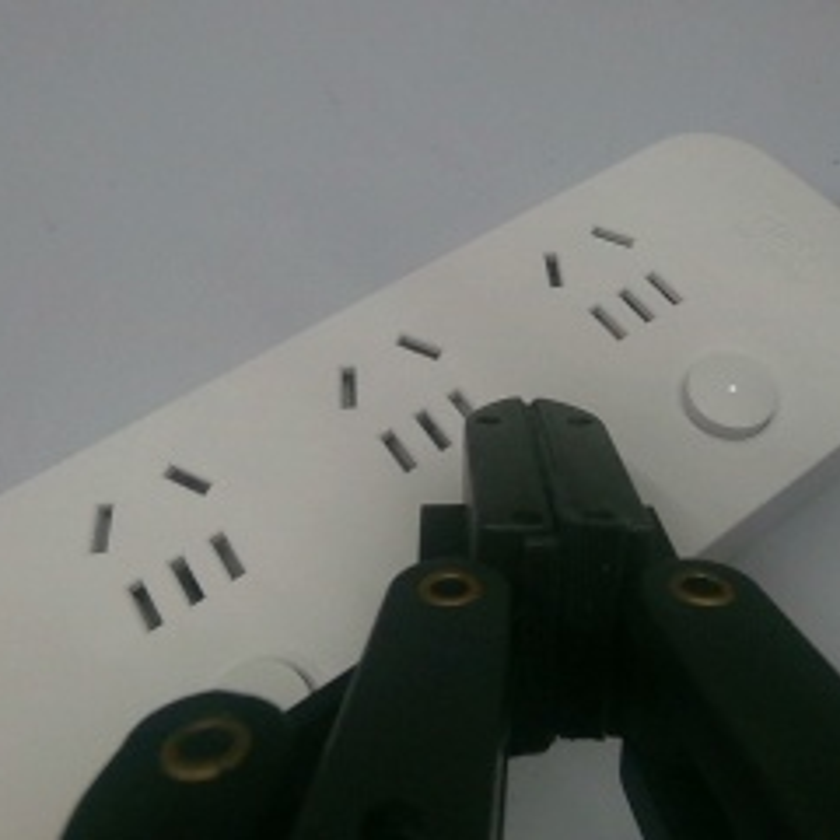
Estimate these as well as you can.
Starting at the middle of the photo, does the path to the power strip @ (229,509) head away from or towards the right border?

Away from.

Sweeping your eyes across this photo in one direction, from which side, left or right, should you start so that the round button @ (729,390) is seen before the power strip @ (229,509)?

Right.

